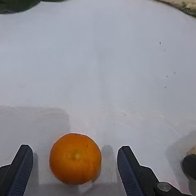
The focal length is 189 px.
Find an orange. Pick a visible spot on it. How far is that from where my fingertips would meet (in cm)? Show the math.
Where the fingertips would meet: pixel (74, 154), depth ≈ 13.1 cm
Orange: pixel (75, 163), depth ≈ 10.6 cm
Ahead = object depth − fingertip depth = 10.6 − 13.1 = -2.5 cm
Right of the fingertips ≈ 0.1 cm
Down from the fingertips ≈ -0.1 cm
Straight-line distance = √(ahead² + right² + down²) = √((-2.5)² + 0.1² + (-0.1)²) = 2.5 cm
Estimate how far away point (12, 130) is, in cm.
13.7
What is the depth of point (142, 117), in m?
0.159
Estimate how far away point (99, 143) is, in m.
0.142
